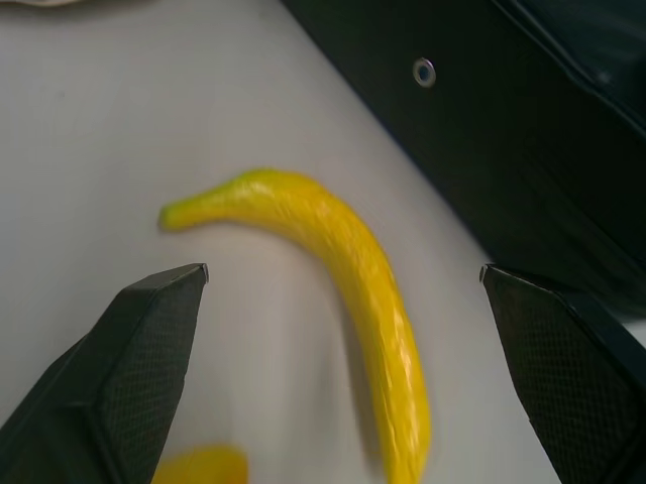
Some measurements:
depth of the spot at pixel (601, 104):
13 centimeters.
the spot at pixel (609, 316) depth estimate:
7 centimeters.
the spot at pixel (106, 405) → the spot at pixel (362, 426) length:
13 centimeters.
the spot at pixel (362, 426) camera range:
17 centimeters.
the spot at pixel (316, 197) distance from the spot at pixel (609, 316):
13 centimeters.
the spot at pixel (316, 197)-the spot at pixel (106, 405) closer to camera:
The spot at pixel (106, 405).
